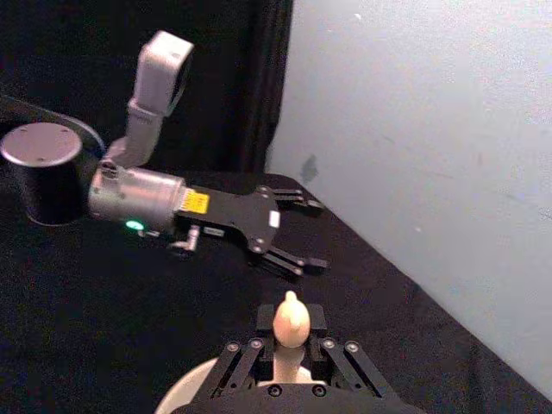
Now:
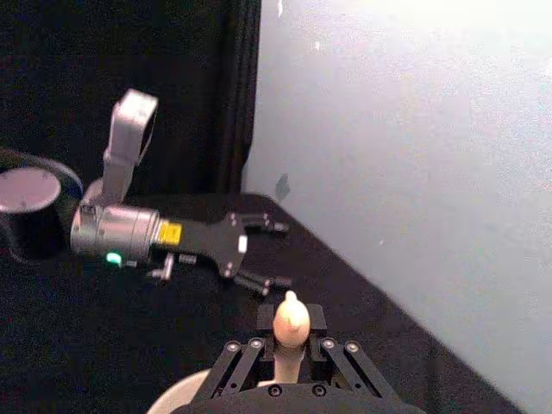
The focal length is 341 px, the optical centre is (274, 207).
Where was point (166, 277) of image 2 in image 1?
[191, 250]
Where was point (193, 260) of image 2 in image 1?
[220, 234]
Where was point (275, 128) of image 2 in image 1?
[305, 105]
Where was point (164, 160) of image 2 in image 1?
[187, 136]
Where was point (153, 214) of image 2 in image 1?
[179, 181]
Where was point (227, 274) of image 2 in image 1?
[257, 250]
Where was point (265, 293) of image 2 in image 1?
[298, 273]
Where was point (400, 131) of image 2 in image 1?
[449, 107]
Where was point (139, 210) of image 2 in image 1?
[163, 176]
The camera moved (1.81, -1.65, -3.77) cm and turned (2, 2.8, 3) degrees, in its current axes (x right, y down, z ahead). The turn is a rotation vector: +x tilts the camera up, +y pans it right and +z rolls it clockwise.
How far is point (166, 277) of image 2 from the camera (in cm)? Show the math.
Same point in image 1: (191, 250)
Lens distortion: small
Without the rotation = (191, 250) rotated by (-2, -2.8, -3) degrees = (175, 268)
Shift in x = 175 - 166 = 9 px, too small to triangulate
Depth by eye ≈ 32.8 cm
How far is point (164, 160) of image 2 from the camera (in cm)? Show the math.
Same point in image 1: (187, 136)
Lens distortion: small
Without the rotation = (187, 136) rotated by (-2, -2.8, -3) degrees = (166, 153)
Shift in y = 153 - 160 = -7 px, too small to triangulate
Depth by eye ≈ 90.8 cm
